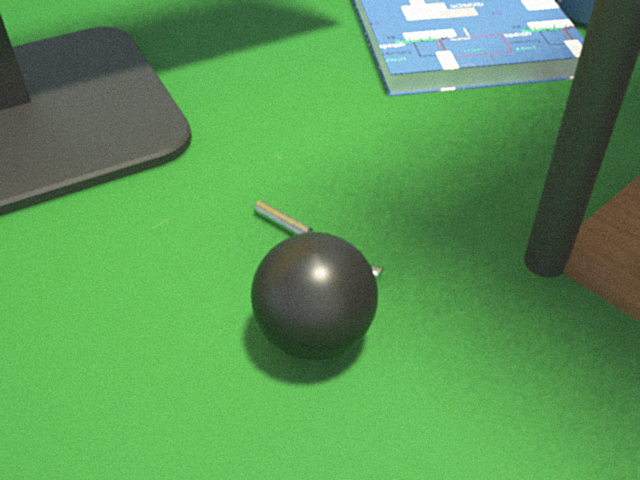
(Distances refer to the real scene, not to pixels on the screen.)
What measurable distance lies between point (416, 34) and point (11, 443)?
364mm

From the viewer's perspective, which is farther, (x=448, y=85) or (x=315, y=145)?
(x=448, y=85)

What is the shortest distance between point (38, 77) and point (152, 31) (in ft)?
0.330

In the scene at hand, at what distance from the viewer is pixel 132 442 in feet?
0.991

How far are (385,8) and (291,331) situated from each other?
31.9 cm

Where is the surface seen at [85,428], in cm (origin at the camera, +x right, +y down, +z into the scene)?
(-10.0, 8.0, 30.7)

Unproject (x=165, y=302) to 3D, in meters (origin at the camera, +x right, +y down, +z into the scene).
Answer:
(-0.076, 0.031, 0.356)

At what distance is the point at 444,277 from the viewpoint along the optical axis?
1.201 feet

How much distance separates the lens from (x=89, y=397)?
0.318 meters

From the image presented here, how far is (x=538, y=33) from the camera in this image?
0.503 metres

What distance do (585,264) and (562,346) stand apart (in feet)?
0.163

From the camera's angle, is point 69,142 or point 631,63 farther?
point 69,142

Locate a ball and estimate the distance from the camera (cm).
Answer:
(314,295), 29.3 cm

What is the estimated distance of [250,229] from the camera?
39.2 cm

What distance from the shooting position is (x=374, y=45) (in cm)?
51.8

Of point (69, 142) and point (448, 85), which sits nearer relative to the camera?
point (69, 142)

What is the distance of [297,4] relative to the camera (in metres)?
0.574

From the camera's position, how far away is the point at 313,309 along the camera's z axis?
0.293 m
